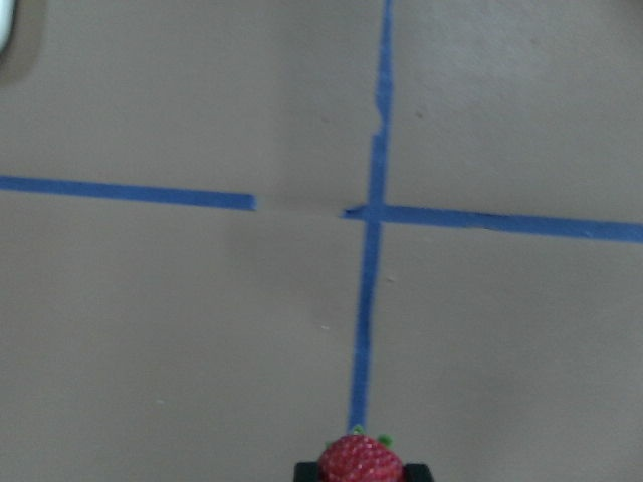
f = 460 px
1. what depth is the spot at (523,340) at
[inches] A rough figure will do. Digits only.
10
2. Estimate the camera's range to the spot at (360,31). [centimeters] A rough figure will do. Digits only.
27
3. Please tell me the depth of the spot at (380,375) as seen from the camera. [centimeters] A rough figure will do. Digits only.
26
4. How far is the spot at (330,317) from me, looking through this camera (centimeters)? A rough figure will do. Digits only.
27
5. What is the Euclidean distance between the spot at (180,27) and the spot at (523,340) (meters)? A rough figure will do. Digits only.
0.28
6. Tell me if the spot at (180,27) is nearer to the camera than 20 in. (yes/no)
yes
